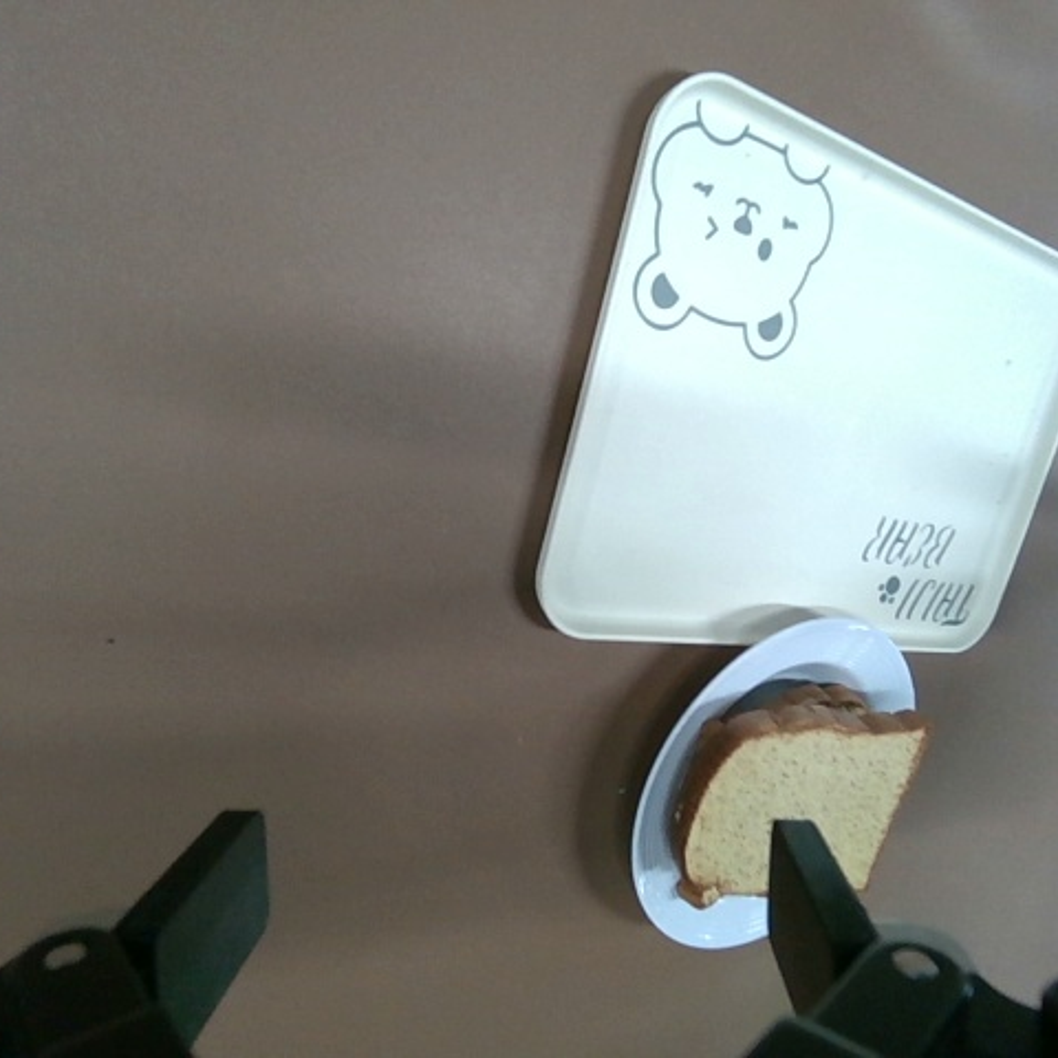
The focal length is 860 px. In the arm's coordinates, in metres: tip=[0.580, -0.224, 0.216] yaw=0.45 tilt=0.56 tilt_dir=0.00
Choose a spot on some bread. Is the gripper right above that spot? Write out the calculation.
Bread: at (827, 761)
Spot straight below the gripper: (276, 545)
Offset right in the picture ≈ 0.255 m
Offset up in the picture ≈ -0.150 m
Picture right, in the arm's axes = (cos(yaw), sin(yaw)) = (cos(0.45), sin(0.45)) = (0.900, 0.435)
Picture up, in the arm's axes = (-sin(yaw), cos(yaw)) = (-0.435, 0.900)
Move = offset right × picture right + offset up × picture up = 0.255 × (0.900, 0.435) + (-0.150) × (-0.435, 0.900) = (0.295, -0.024) m
Target = tip + move = (0.580, -0.224) + (0.295, -0.024) = (0.875, -0.248) m
Length of the move = √(0.295² + (-0.024)²) = 0.296 m
Lined up (within 0.02 m)? 0.296 ≥ 0.02, so no
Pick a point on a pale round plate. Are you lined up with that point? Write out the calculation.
Pale round plate: at (847, 651)
Spot straight below the gripper: (276, 545)
Offset right in the picture ≈ 0.311 m
Offset up in the picture ≈ -0.117 m
Picture right, in the arm's axes = (cos(yaw), sin(yaw)) = (cos(0.45), sin(0.45)) = (0.900, 0.435)
Picture up, in the arm's axes = (-sin(yaw), cos(yaw)) = (-0.435, 0.900)
Move = offset right × picture right + offset up × picture up = 0.311 × (0.900, 0.435) + (-0.117) × (-0.435, 0.900) = (0.331, 0.030) m
Target = tip + move = (0.580, -0.224) + (0.331, 0.030) = (0.911, -0.194) m
Length of the move = √(0.331² + 0.030²) = 0.332 m
Lined up (within 0.02 m)? 0.332 ≥ 0.02, so no
